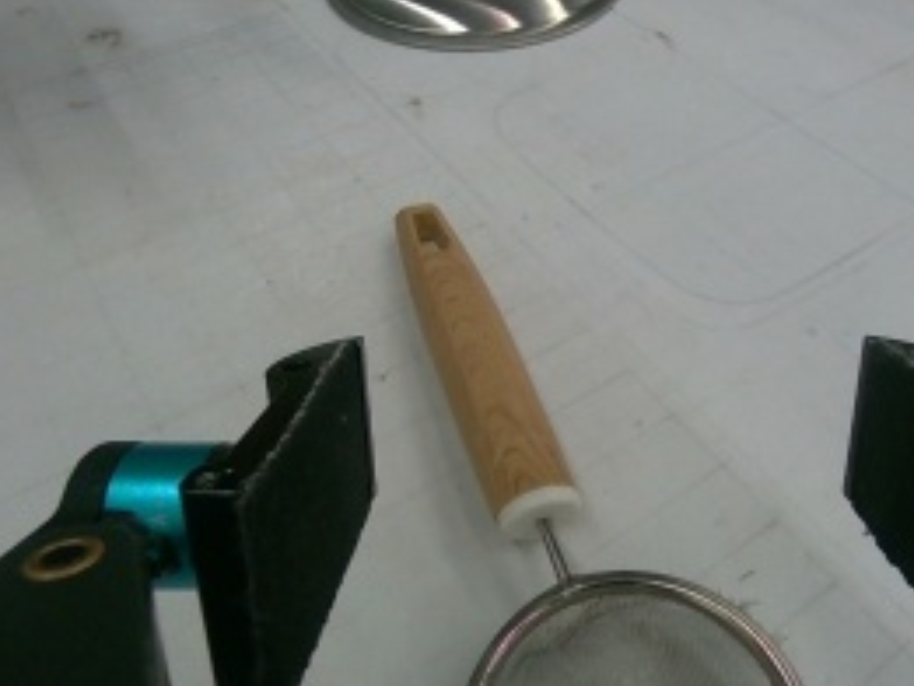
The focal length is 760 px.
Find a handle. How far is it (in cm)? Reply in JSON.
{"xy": [499, 411], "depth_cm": 18.6}
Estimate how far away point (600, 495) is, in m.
0.19
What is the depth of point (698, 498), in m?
0.19
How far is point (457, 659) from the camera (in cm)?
16.7
